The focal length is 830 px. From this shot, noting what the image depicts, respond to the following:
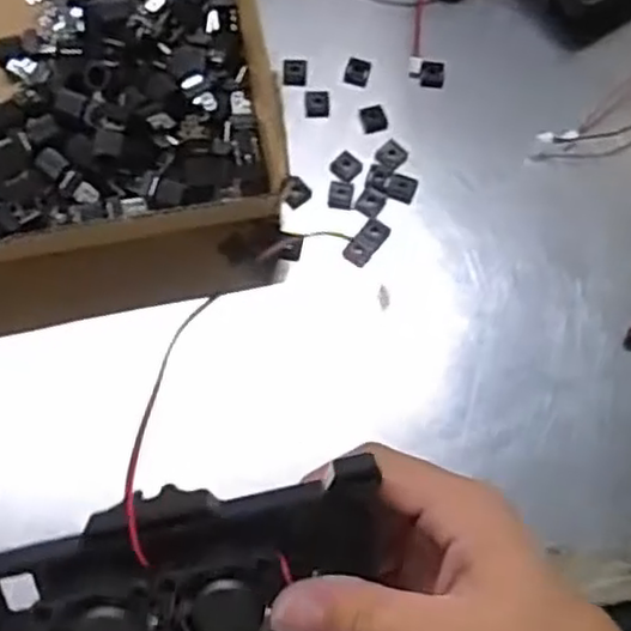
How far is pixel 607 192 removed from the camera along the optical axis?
0.44 meters

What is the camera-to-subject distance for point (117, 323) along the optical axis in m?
0.41

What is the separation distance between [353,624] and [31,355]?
0.23m

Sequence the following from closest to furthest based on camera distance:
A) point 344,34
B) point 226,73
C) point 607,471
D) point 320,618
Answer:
1. point 320,618
2. point 607,471
3. point 226,73
4. point 344,34

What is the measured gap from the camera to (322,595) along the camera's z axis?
0.26m

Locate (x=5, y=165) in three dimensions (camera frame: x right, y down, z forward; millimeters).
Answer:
(-145, -69, 398)

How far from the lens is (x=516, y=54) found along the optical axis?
1.571 ft

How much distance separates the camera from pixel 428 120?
0.46 metres

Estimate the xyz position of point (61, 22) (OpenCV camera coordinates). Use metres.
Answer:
(-0.125, -0.144, 0.425)

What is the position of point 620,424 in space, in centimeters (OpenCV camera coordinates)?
(14.7, 5.3, 39.6)

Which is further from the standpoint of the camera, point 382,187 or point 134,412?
point 382,187

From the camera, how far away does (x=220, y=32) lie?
1.411 ft

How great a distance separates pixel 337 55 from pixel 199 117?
4.02 inches

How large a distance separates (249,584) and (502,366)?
0.18 meters

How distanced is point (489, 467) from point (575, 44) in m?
0.26

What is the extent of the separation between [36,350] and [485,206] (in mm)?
240

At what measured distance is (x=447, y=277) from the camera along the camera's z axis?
1.397 feet

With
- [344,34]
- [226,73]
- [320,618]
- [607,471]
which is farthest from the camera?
[344,34]

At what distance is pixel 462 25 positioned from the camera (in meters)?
0.48

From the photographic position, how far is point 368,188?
44.1 centimetres

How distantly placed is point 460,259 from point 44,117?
21.3 centimetres

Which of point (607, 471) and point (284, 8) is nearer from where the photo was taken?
point (607, 471)
